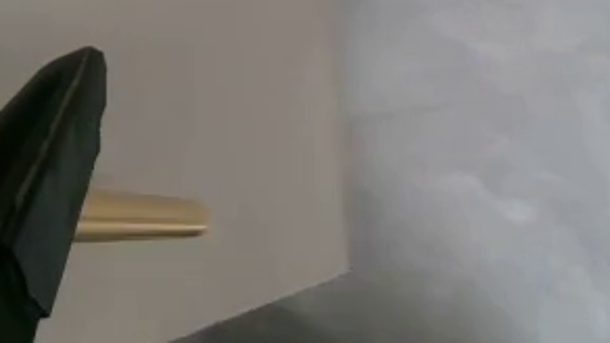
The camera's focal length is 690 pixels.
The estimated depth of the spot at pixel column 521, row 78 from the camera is 74 cm.
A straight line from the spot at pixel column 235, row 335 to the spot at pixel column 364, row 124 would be 27 cm long.
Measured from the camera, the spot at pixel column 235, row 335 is 78 cm away.
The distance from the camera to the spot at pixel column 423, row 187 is 75 cm.
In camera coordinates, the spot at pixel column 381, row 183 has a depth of 76 cm.
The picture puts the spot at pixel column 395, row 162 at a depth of 76 cm.
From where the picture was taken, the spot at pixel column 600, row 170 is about 73 cm away.
